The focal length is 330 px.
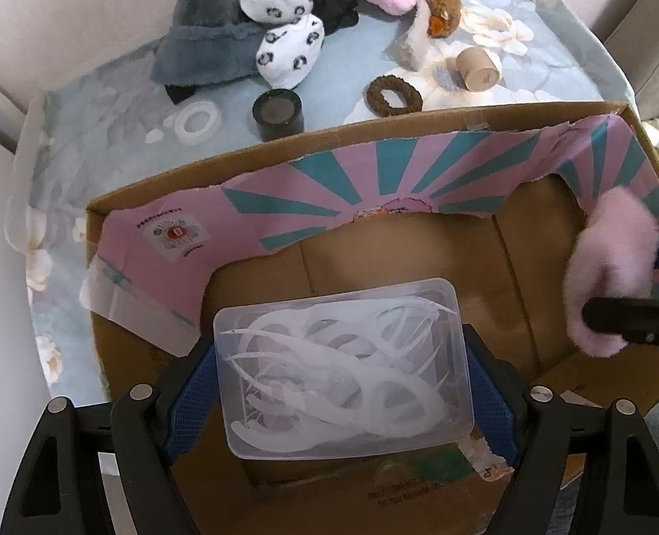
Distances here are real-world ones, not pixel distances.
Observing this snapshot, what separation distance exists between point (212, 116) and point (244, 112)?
27 millimetres

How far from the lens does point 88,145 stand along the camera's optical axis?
22.3 cm

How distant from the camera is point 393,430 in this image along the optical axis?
94mm

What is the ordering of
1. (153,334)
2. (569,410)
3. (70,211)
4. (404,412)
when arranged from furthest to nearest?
(70,211), (153,334), (404,412), (569,410)

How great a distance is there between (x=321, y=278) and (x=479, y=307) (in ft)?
0.359

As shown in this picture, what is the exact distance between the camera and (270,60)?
0.224 metres

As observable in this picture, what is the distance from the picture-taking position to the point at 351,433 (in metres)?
0.095

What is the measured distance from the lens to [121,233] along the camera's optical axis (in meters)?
0.131

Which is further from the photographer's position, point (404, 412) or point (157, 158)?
point (157, 158)

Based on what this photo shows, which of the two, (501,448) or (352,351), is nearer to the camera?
(501,448)

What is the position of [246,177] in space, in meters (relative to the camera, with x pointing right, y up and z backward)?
(-0.036, 0.039, -0.135)

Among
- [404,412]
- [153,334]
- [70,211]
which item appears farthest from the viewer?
[70,211]

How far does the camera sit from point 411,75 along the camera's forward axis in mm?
250

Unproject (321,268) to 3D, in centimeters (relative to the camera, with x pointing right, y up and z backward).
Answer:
(-0.5, -0.1, -20.4)

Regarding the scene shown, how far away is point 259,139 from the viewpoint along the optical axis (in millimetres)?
226

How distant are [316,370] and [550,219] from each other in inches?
9.34

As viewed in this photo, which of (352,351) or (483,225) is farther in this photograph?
(483,225)

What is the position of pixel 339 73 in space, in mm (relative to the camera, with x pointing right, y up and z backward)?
(7, 168, -246)

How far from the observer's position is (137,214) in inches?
5.20

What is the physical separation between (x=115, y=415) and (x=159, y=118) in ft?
0.823

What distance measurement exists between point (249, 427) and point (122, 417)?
0.042 metres

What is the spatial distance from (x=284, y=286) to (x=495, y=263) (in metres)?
0.148

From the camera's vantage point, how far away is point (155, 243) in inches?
5.98
